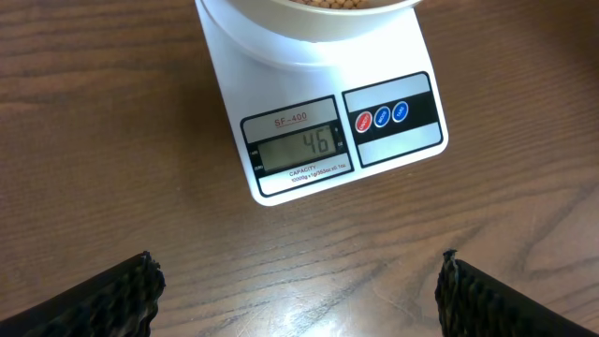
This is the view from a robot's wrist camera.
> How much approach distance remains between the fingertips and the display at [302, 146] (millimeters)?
123mm.
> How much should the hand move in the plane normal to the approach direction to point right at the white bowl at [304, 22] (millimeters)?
Shift 2mm right and 71mm up.
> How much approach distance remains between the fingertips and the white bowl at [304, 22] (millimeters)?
85mm.
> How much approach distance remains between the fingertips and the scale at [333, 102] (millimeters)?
138mm.
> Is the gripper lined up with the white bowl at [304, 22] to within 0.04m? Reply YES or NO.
NO
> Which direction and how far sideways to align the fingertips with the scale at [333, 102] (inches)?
About 0.9in right, I think.
